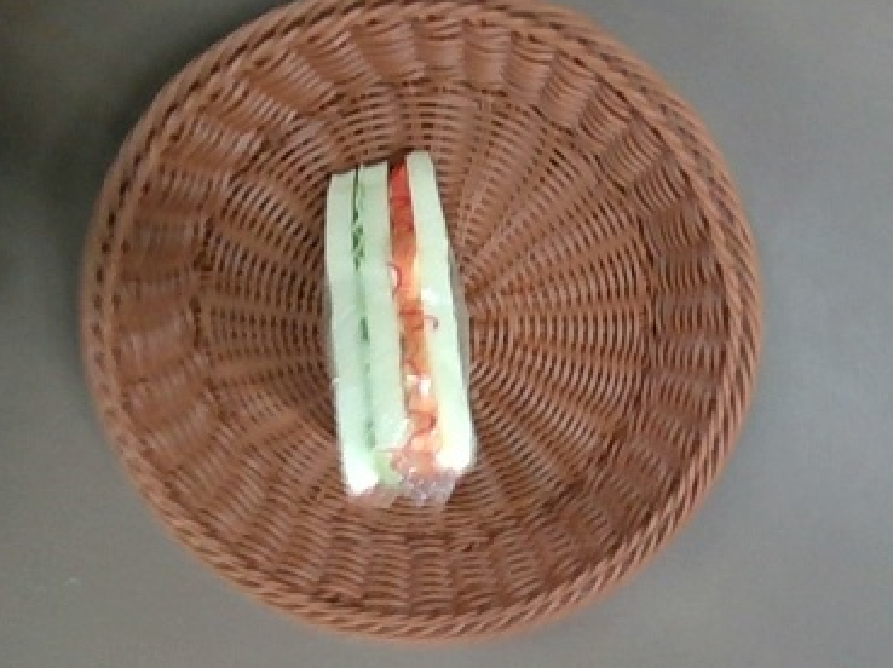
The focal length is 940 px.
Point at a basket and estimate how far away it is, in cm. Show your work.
Location: (594, 209)
Endpoints: (83, 311), (758, 311)
Size in the image = 758 − 83 = 675 px
Actual size ≈ 29.5 cm
Depth = focal length × actual size / size in the image = 940 × 29.5 / 675 = 41.1 cm
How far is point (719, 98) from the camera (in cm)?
44.0
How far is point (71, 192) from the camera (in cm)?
43.9
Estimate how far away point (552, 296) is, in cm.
44.3
